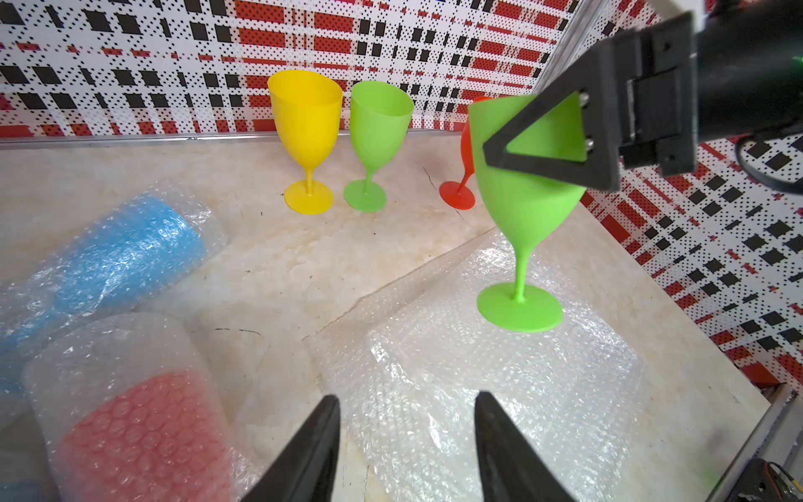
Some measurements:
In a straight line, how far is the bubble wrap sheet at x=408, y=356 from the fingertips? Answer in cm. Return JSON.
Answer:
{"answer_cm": 26}
